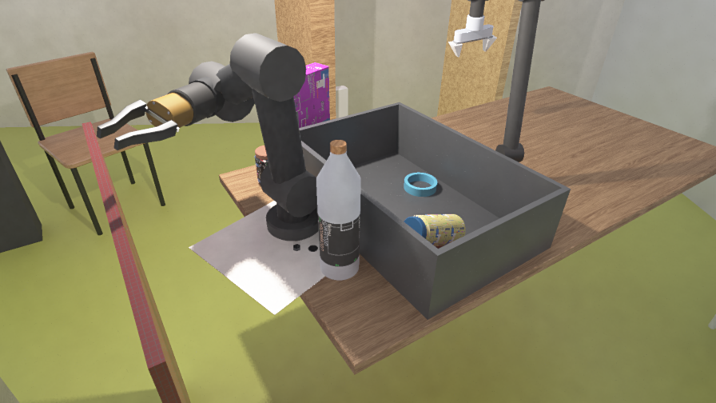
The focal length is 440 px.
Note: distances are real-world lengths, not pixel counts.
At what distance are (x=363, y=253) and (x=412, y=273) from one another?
18.2 cm

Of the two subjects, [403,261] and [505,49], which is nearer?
[403,261]

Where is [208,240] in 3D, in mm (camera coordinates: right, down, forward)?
(-363, 94, 1061)

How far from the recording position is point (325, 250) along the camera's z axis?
3.020 feet

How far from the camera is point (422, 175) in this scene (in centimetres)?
128.7

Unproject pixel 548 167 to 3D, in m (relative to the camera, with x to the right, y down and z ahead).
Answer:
(0.605, -0.108, 1.385)

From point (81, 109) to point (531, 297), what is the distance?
2.630 metres

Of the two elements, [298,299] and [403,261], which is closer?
[403,261]

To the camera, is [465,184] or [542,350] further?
[542,350]

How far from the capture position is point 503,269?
961 mm

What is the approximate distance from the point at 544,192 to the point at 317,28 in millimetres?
1463

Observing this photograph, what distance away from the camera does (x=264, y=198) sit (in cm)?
121.5

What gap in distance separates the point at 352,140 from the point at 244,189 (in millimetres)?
350

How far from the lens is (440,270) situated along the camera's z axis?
806mm

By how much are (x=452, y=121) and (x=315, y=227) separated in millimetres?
845

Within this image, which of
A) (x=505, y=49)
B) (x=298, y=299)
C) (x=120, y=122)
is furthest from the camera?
(x=505, y=49)

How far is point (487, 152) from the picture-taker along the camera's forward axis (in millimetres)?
1116

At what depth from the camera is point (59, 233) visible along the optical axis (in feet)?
8.020

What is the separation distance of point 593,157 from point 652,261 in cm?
128.3

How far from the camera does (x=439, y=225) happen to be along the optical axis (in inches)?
37.94

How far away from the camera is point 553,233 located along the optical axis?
40.44 inches

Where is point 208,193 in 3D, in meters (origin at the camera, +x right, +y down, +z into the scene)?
(-0.957, -0.049, 2.799)

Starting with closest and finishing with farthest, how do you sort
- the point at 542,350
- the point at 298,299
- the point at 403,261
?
the point at 403,261
the point at 542,350
the point at 298,299
